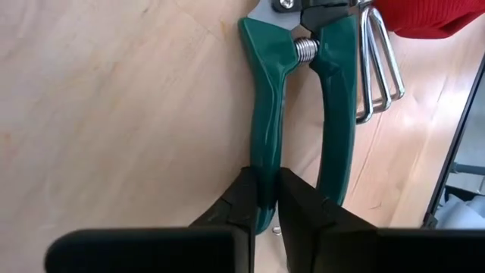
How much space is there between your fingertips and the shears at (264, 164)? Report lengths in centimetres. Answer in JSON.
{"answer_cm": 2.2}
